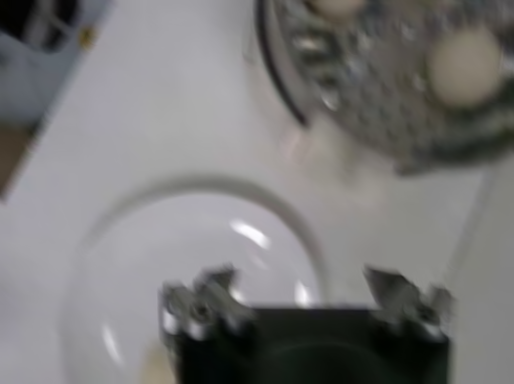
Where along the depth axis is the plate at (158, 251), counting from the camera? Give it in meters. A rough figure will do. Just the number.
0.44

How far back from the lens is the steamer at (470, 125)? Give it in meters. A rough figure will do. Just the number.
0.35

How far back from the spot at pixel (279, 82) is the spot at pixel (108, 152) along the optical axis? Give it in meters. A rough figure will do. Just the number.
0.13

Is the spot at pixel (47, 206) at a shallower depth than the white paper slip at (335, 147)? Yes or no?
no

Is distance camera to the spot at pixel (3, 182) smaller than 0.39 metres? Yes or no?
no

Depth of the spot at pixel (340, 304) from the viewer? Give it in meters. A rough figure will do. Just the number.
0.49

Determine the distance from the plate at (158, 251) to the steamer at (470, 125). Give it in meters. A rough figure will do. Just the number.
0.39

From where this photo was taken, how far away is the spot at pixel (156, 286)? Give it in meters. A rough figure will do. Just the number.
0.44

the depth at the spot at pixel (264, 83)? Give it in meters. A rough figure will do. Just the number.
0.47

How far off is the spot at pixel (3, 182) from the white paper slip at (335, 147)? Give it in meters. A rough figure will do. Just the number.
1.01

